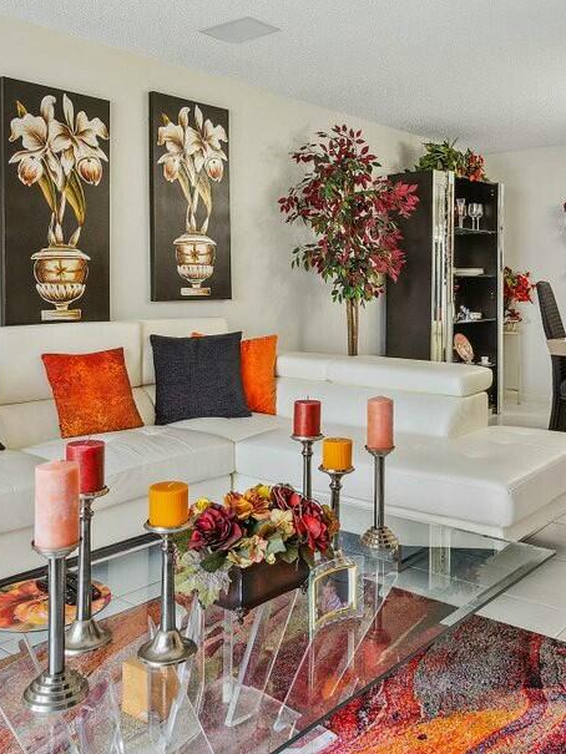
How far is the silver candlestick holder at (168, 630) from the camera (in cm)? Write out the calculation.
Endpoints: (174, 532), (149, 665)
Actual size ≈ 29.2 cm
Apparent size = √((174 − 149)² + (665 − 532)²) = 135 px
Focal length ≈ 800 px
Distance from the camera = focal length × actual size / apparent size = 800 × 29.2 / 135 = 173.0 cm
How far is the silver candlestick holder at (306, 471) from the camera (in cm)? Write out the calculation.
Endpoints: (306, 437), (310, 499)
Actual size ≈ 19.0 cm
Apparent size = √((310 − 306)² + (499 − 437)²) = 62 px
Distance from the camera = focal length × actual size / apparent size = 800 × 19.0 / 62 = 245.2 cm
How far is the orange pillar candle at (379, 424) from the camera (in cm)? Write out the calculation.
Endpoints: (380, 396), (379, 453)
Actual size ≈ 17.3 cm
Apparent size = √((380 − 379)² + (453 − 396)²) = 57 px
Distance from the camera = focal length × actual size / apparent size = 800 × 17.3 / 57 = 242.8 cm
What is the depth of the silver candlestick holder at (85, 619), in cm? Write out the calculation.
Endpoints: (88, 495), (88, 652)
Actual size ≈ 34.5 cm
Apparent size = 652 − 495 = 157 px
Distance from the camera = focal length × actual size / apparent size = 800 × 34.5 / 157 = 175.8 cm
